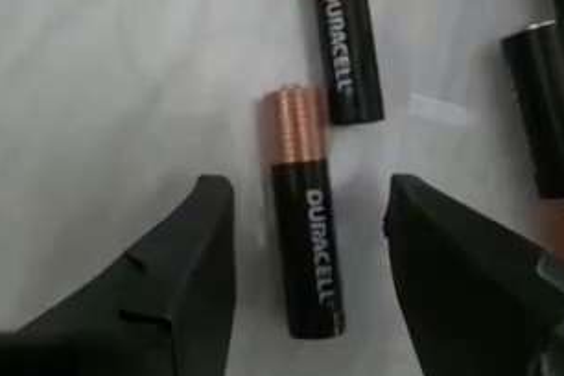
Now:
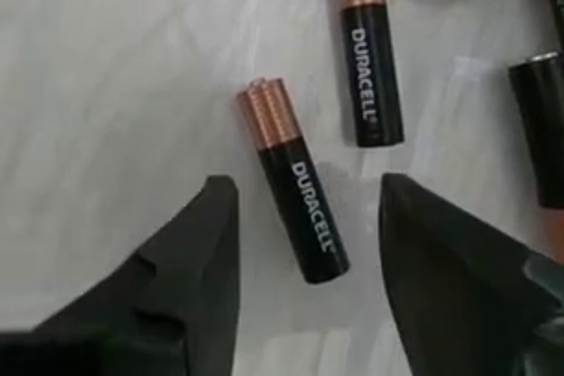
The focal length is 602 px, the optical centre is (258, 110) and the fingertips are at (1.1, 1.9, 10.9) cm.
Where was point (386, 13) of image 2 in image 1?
out of view
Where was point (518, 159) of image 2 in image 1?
[514, 143]
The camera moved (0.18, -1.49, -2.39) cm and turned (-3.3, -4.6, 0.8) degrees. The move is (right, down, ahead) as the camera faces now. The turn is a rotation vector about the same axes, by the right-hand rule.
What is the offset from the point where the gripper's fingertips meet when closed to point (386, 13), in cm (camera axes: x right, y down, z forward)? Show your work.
In image 1: out of view, so can't triangulate
Estimated depth: about 13.0 cm
Right of the camera = (x - centre x) * depth / focal length = (386 - 258) * 13.0 / 602 = 2.8 cm
Down from the camera = (y - centre y) * depth / focal length = (13 - 110) * 13.0 / 602 = -2.1 cm
Offset = (right, down, depth) - fingertips = (2.8, -2.1, 13.0) - (1.1, 1.9, 10.9) = (1.7, -4.0, 2.1) cm
Between the fingers? no
